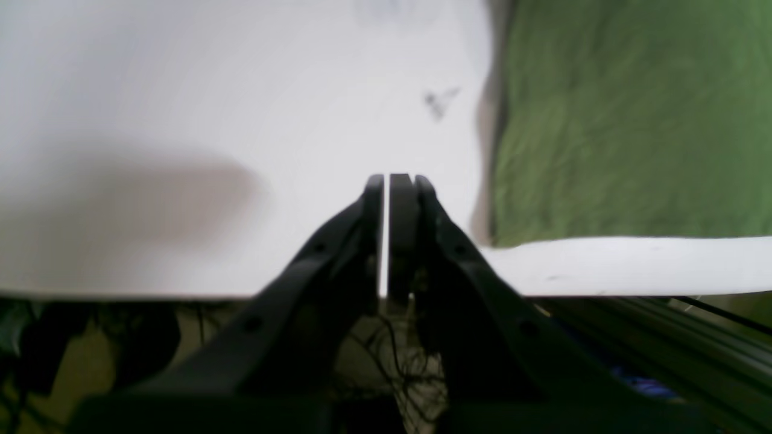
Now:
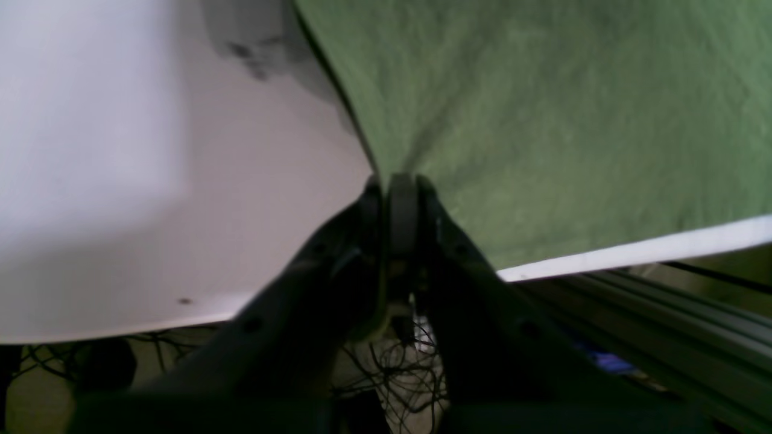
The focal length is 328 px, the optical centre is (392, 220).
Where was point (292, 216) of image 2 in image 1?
hidden
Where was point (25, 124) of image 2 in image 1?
[274, 138]
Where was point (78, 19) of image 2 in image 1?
[320, 70]
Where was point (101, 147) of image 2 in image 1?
[319, 159]
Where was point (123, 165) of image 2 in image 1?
[331, 173]
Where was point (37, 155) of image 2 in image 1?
[277, 160]
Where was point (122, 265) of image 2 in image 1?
hidden
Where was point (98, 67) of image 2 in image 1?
[327, 104]
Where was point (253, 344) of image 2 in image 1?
on the gripper
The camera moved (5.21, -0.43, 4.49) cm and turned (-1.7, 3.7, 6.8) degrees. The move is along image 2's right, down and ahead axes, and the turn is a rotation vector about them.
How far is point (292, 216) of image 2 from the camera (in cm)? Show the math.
Same point in image 1: hidden, so can't triangulate
Depth ≈ 13.2 cm
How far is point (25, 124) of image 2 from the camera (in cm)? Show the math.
Same point in image 1: (274, 138)
Lens distortion: too large to triangulate
Depth ≈ 10.8 cm
